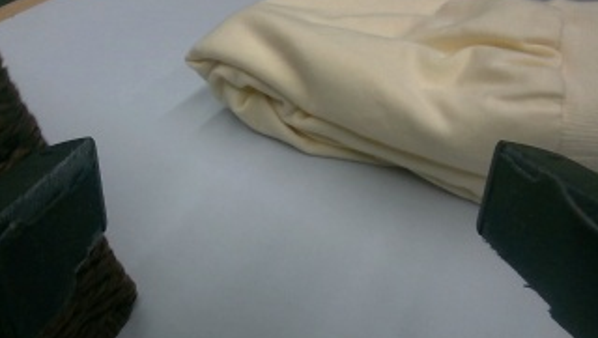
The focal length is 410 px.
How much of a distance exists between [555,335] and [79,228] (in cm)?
15.2

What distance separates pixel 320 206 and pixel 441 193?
0.06 metres

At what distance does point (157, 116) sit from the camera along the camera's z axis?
237mm

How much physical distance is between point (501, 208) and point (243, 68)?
0.14 meters

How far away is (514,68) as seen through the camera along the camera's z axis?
6.14 inches

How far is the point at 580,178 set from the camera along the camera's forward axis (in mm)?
77

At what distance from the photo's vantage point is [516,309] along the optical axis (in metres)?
0.15

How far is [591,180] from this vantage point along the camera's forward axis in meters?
0.08

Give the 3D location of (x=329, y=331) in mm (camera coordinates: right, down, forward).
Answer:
(11, 58, 145)

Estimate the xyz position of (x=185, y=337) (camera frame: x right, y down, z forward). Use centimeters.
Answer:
(-4.1, 6.1, 14.4)

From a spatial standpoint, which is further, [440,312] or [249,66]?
[249,66]

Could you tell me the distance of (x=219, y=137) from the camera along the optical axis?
0.22 metres

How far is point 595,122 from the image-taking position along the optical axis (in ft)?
0.47

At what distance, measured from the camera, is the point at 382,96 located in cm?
16.7

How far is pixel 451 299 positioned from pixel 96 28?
1.080 ft

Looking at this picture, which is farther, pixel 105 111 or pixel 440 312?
pixel 105 111

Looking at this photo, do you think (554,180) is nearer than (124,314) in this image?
Yes
